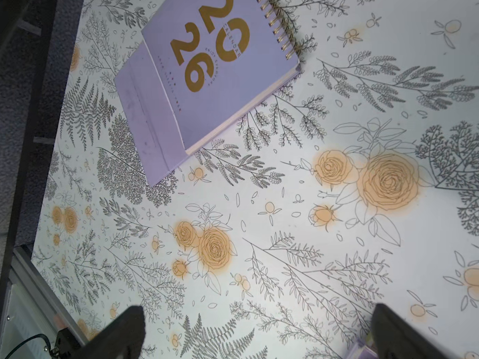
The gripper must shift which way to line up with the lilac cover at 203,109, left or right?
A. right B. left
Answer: B
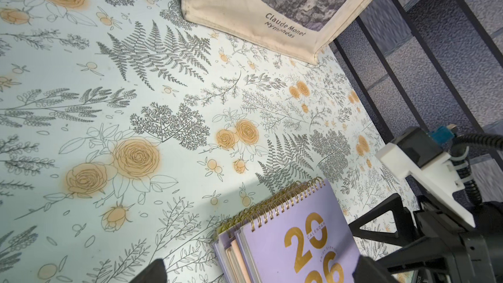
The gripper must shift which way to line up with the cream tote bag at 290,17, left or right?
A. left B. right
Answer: B
